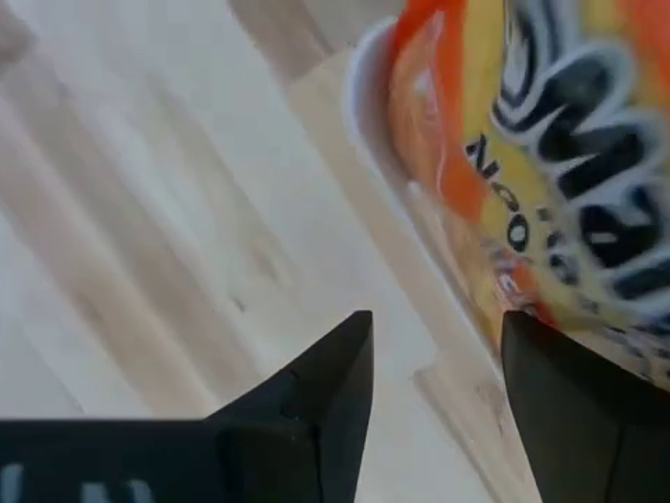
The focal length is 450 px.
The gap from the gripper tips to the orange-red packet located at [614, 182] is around 58 millimetres.
